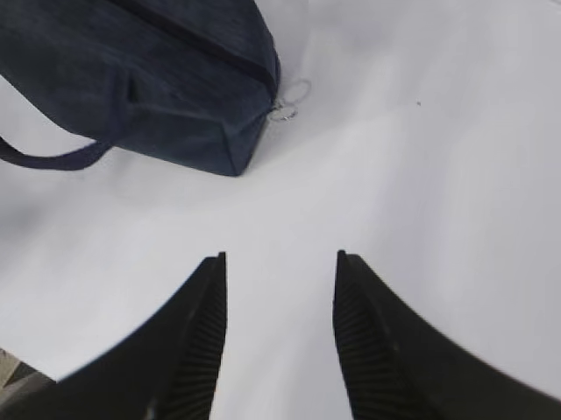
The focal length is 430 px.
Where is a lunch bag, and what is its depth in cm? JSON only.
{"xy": [157, 70], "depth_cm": 26.7}
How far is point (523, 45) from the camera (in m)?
0.455
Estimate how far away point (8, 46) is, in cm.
27.7
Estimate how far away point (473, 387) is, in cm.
6.2
